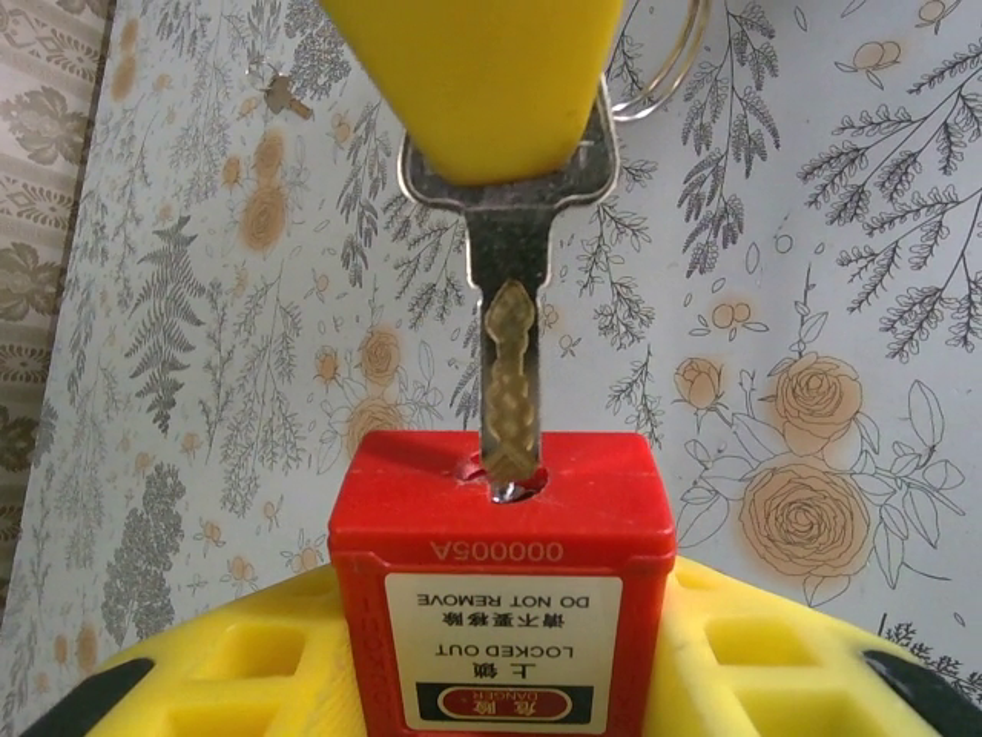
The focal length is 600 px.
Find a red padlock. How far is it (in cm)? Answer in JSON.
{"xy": [499, 618], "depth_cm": 6.8}
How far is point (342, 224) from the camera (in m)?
0.34
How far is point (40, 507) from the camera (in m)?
0.49
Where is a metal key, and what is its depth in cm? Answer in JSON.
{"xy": [510, 218], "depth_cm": 6.7}
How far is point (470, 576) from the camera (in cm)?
6.5
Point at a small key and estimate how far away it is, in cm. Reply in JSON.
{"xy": [281, 99], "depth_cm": 38.3}
